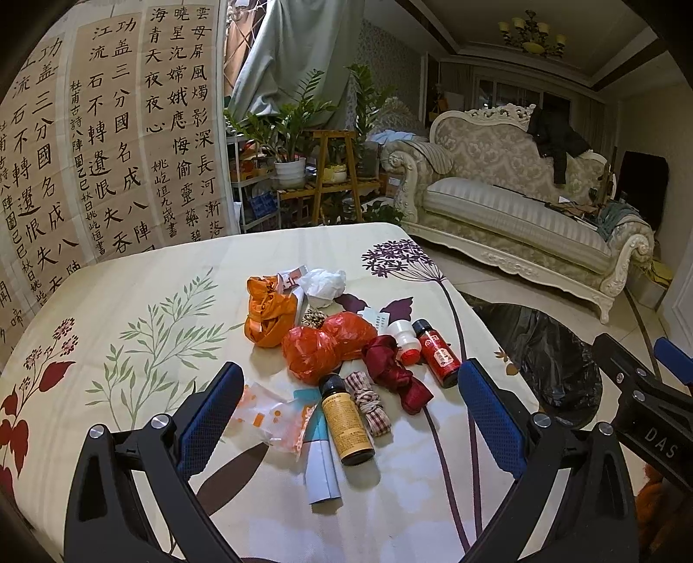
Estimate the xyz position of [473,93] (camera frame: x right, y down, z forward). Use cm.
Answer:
(255.3, -407.2, 390.3)

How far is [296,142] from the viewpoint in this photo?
1.158 metres

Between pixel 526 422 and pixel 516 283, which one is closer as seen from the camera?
pixel 526 422

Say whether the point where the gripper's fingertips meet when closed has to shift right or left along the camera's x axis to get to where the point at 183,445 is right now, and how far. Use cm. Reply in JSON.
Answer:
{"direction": "left", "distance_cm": 4.9}

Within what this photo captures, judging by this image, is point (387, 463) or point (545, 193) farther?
point (545, 193)

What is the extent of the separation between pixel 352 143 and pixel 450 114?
4.406ft

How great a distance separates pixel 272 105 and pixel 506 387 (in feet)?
4.808

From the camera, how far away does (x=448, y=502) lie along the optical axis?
0.128m

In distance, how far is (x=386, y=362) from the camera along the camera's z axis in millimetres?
193

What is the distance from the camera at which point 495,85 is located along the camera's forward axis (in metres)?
3.640

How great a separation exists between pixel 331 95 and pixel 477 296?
1486 mm

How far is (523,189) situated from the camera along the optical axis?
159.8cm

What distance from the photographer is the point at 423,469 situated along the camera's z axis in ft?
0.498

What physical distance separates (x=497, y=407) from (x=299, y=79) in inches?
67.45

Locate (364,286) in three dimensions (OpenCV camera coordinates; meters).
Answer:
(0.018, -0.006, 0.330)

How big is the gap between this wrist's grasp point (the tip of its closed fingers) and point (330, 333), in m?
0.089

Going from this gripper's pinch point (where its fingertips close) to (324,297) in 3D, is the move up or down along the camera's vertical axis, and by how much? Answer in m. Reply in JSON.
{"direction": "up", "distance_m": 0.028}

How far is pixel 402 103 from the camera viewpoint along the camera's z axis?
3.230 meters

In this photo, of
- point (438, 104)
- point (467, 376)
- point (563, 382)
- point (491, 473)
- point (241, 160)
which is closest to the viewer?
point (467, 376)

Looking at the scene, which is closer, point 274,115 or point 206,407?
point 206,407

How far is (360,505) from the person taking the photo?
132 millimetres

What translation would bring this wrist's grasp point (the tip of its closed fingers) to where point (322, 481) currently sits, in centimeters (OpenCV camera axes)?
(-1.7, 8.8, 0.8)

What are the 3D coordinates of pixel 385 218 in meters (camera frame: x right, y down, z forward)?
(0.214, -0.431, 1.537)

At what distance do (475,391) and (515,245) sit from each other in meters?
1.592

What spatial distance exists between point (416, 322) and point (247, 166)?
1394 mm

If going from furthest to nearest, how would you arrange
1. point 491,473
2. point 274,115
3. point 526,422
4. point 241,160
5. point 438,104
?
point 438,104 > point 241,160 > point 274,115 > point 491,473 > point 526,422

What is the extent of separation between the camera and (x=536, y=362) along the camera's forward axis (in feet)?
1.225
